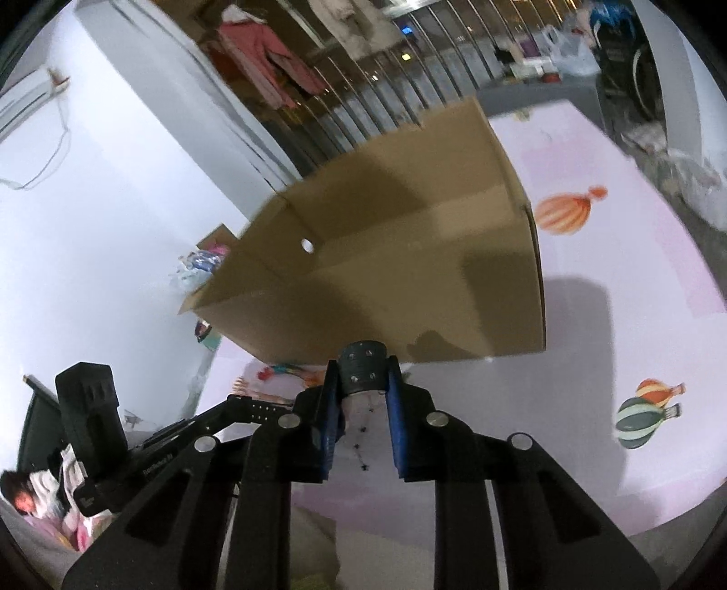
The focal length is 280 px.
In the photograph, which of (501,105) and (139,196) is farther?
(139,196)

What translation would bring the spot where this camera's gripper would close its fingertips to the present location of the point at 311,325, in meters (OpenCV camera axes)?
(-0.035, -0.019, 0.065)

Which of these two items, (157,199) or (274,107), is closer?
(157,199)

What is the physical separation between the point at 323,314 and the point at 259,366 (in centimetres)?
18.8

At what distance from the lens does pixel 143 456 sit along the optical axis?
109 mm

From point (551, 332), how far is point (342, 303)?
0.14 metres

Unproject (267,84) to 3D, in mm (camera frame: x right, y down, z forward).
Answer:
(-591, -1379, 1309)

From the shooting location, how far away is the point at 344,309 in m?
0.17

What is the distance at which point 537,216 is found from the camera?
8.73 inches

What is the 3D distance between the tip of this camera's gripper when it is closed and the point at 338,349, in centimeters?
9.0

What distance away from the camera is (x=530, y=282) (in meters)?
0.11

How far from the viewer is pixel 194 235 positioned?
1438mm

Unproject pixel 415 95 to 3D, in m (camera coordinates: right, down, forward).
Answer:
(0.444, -1.635, 1.754)

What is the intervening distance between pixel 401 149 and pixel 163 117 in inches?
52.31

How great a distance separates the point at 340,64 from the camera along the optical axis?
5.310ft

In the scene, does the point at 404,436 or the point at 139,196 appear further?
the point at 139,196

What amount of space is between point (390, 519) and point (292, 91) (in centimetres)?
229.1

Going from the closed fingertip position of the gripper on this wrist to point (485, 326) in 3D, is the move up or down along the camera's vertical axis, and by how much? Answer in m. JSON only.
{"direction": "up", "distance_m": 0.022}

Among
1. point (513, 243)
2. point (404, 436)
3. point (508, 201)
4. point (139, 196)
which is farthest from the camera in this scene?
point (139, 196)

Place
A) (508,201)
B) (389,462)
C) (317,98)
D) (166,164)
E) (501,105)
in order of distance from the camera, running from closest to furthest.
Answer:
(389,462), (508,201), (501,105), (166,164), (317,98)

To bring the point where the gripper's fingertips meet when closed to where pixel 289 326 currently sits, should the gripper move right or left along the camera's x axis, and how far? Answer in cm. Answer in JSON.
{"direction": "left", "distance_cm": 5.5}

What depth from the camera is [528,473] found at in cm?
4.8

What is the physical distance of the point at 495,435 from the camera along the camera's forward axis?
140 mm

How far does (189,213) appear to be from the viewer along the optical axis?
130.7 centimetres

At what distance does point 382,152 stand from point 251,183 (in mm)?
1256

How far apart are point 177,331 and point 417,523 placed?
166.8 cm

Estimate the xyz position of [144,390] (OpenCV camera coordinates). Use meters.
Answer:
(-1.202, 0.504, 1.155)
